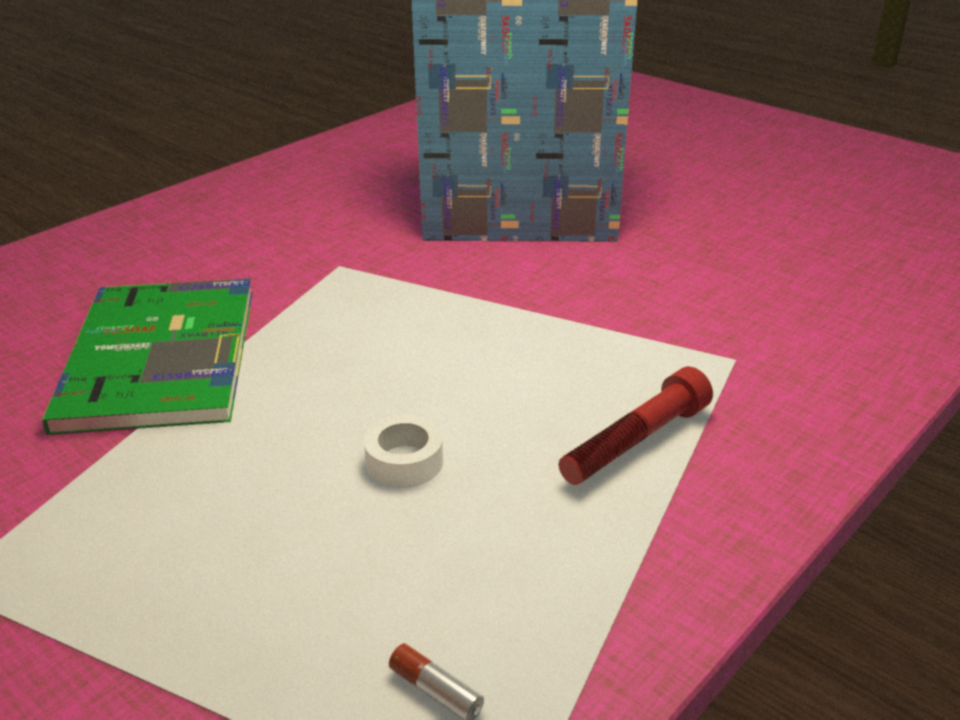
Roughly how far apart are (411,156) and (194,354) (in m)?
0.423

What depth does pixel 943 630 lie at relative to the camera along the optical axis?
1.288m

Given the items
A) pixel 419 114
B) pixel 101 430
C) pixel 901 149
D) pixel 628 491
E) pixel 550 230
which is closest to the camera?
pixel 628 491

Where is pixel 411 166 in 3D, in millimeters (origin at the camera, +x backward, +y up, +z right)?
(-1021, 202, -71)

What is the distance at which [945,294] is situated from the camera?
2.606ft

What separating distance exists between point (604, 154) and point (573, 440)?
29.9cm

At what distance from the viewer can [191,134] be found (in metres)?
2.792

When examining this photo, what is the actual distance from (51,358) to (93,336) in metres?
0.036

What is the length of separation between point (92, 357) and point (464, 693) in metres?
0.395

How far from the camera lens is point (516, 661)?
49.2 centimetres

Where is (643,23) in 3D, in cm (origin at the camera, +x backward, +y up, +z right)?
(-371.5, 127.7, 62.1)

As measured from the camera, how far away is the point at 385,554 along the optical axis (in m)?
0.555

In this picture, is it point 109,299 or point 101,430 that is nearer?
point 101,430

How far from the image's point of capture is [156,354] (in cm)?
70.3

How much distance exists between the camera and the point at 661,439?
25.16 inches

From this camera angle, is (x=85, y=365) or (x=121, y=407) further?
(x=85, y=365)

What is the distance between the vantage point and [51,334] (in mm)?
754

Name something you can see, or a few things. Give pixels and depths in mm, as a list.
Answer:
- book (154,358): 699 mm
- battery (436,682): 466 mm
